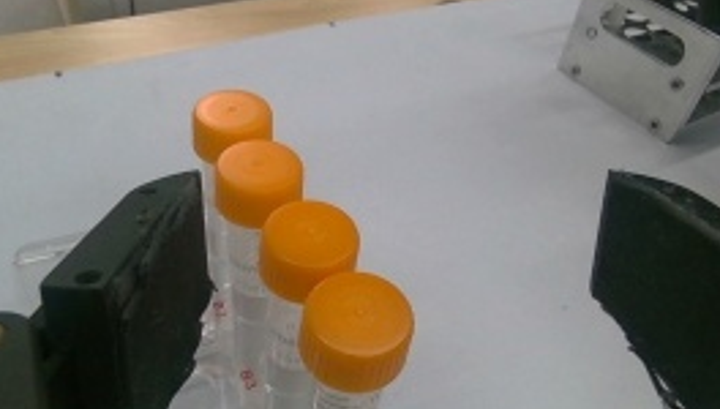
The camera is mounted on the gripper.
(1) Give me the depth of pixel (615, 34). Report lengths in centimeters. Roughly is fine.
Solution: 39 centimeters
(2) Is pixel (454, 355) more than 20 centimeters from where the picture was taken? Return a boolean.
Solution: true
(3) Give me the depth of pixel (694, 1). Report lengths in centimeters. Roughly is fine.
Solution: 37 centimeters
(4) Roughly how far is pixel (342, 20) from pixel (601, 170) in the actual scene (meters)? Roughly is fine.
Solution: 0.26 meters
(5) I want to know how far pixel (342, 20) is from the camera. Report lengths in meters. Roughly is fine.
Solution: 0.51 meters
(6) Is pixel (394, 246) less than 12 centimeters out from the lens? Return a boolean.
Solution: false
